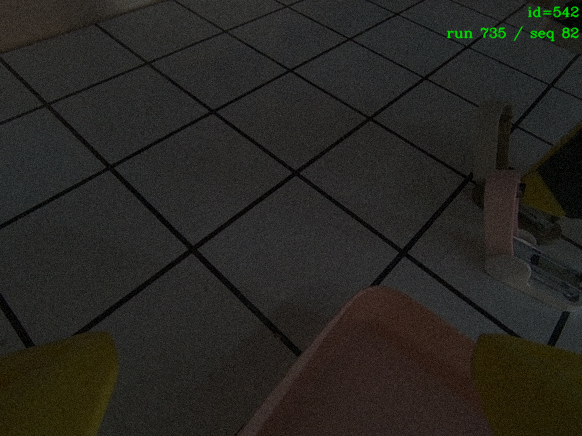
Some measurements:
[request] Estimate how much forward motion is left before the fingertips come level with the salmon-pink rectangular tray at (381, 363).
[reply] About 7.4 cm
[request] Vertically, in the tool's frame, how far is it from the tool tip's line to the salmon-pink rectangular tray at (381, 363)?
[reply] 8.8 cm down
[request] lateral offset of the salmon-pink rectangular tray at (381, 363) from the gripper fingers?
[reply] 4.9 cm right
